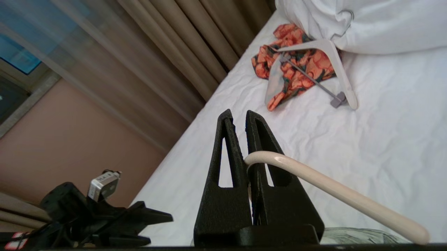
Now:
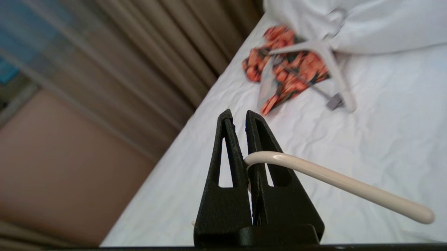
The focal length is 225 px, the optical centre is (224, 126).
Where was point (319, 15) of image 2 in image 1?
[327, 15]
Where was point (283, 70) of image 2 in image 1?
[290, 68]
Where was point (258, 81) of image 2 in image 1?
[266, 77]
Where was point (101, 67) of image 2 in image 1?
[116, 60]
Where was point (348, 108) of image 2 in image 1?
[350, 106]
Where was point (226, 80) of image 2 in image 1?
[236, 75]
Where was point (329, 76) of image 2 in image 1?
[335, 75]
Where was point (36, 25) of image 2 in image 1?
[58, 19]
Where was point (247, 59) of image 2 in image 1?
[256, 56]
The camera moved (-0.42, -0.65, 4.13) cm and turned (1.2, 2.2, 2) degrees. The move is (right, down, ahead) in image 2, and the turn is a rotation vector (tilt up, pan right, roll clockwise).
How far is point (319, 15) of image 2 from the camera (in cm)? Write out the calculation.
Match in image 1: (327, 15)
Lens distortion: small
Corrected for the turn = (327, 15) rotated by (-1.2, -2.2, -2) degrees = (312, 19)
Parallax in x = 312 - 319 = -7 px, too small to triangulate
Depth by eye ~ 70.6 cm
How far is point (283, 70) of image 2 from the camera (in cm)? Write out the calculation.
Match in image 1: (290, 68)
Lens distortion: small
Corrected for the turn = (290, 68) rotated by (-1.2, -2.2, -2) degrees = (278, 71)
Parallax in x = 278 - 283 = -5 px, too small to triangulate
Depth by eye ~ 81.3 cm
